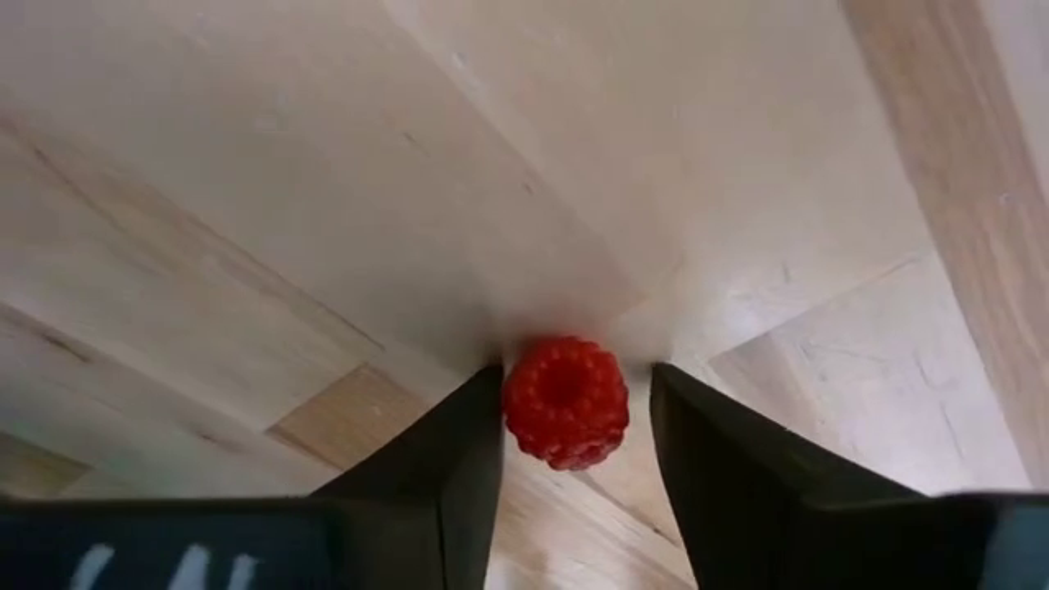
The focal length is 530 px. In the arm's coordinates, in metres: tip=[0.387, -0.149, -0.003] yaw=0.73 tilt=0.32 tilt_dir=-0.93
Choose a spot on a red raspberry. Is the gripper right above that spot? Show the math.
Red raspberry: pixel (564, 402)
Going straight down, the gripper lands at: (585, 386)
Offset right in the picture ≈ -0.005 m
Offset up in the picture ≈ 0.007 m (as if seen from straight overhead; perspective puts the point's pixel below the landing spot)
Picture right, in the arm's axes = (cos(yaw), sin(yaw)) = (cos(0.73), sin(0.73)) = (0.745, 0.667)
Picture up, in the arm's axes = (-sin(yaw), cos(yaw)) = (-0.667, 0.745)
Move = offset right · picture right + offset up · picture up = -0.005 · (0.745, 0.667) + 0.007 · (-0.667, 0.745) = (-0.008, 0.002) m
Target = tip + move = (0.387, -0.149) + (-0.008, 0.002) = (0.379, -0.147) m
Distance to move = √((-0.008)² + 0.002²) = 0.008 m
Lined up (within 0.02 m)? 0.008 < 0.02, so yes
